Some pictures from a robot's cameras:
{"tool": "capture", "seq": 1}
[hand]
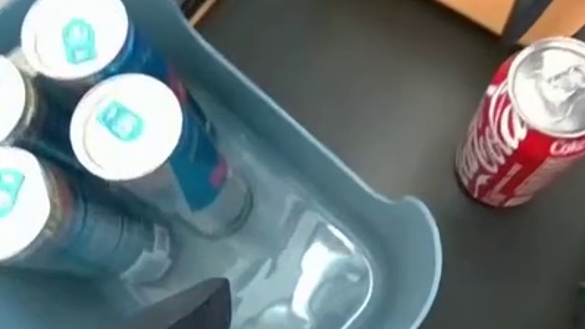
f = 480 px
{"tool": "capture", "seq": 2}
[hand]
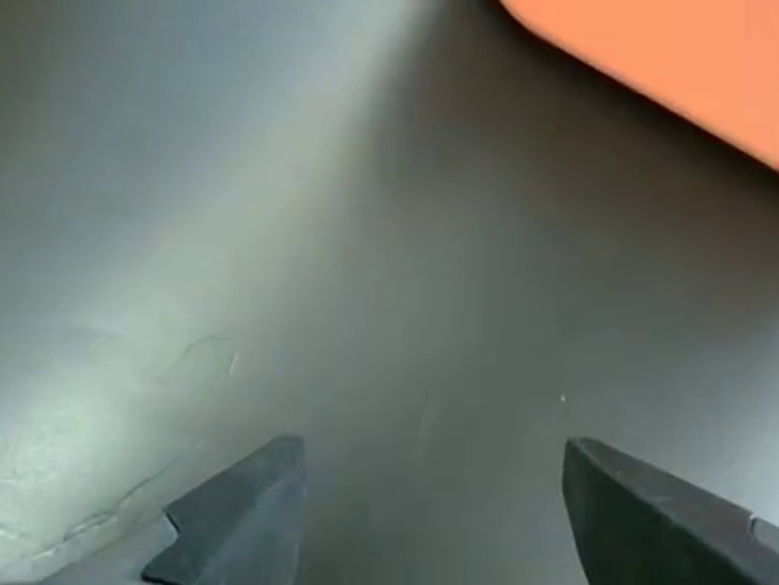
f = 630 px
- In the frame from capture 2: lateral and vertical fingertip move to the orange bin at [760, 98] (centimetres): right by 12.1, then up by 6.5
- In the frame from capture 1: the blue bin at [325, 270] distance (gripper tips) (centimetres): 23.3
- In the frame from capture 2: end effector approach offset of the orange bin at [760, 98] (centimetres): 13.5
